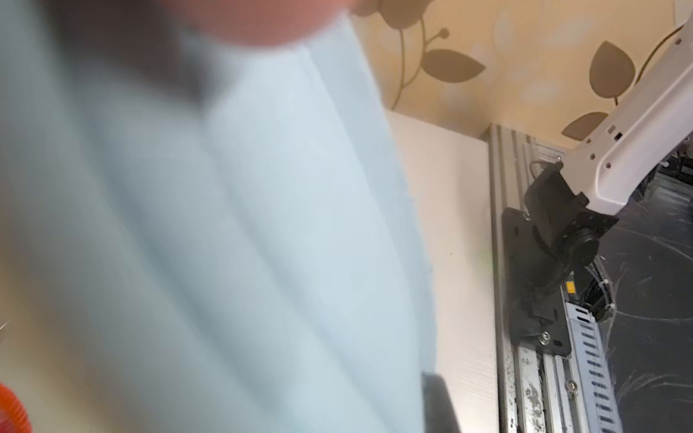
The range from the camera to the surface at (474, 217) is 550 mm.
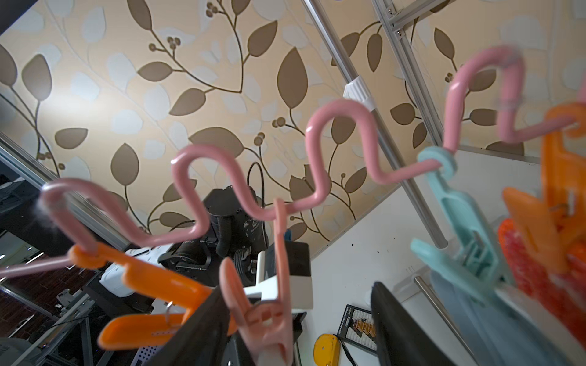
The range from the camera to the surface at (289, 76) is 615 mm.
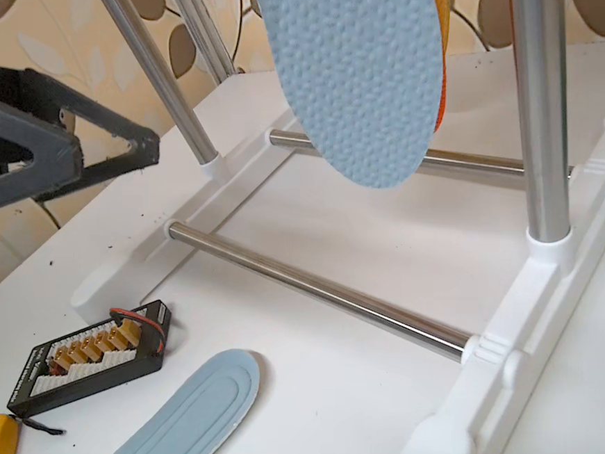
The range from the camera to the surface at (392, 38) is 213 mm.
